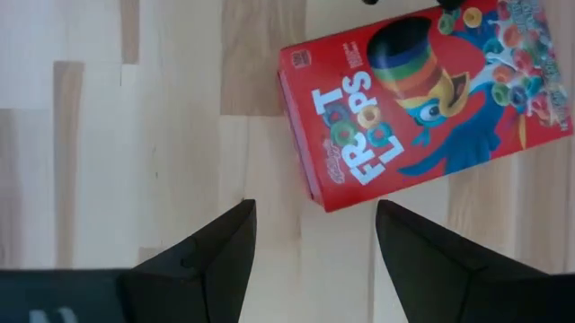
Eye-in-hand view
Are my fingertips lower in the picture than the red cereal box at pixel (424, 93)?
yes
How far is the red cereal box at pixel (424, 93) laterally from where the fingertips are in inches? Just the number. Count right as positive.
1.9
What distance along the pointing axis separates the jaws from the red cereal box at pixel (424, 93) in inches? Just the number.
1.3
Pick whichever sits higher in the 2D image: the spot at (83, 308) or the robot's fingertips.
the robot's fingertips
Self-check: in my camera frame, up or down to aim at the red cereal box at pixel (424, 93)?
up
